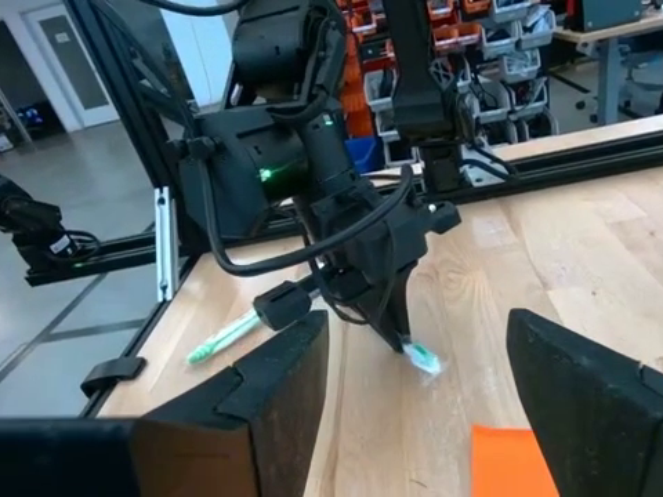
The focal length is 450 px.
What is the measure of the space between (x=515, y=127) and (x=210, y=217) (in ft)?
6.947

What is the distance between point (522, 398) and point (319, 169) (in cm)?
24.1

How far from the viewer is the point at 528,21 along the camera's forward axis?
182.8 cm

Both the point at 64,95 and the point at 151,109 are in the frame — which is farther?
the point at 64,95

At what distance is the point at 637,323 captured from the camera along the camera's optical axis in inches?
13.02

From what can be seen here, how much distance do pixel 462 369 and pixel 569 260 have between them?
0.577 ft

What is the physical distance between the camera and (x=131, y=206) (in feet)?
11.302

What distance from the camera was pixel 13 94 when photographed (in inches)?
190.16

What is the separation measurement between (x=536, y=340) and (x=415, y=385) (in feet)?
0.897

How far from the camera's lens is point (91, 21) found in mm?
516

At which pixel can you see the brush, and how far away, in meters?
(421, 359), 0.362 meters

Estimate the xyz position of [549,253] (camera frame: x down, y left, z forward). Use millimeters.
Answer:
(5, -225, 442)

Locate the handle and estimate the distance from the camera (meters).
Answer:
(218, 338), 0.453 meters

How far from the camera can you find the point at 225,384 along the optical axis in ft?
0.226

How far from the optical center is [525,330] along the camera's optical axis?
91 millimetres

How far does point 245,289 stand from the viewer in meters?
0.544

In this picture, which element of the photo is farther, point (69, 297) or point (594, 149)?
point (69, 297)

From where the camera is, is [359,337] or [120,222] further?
[120,222]

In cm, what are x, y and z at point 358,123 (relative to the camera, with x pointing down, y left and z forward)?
(-70.6, -15.8, 252.2)
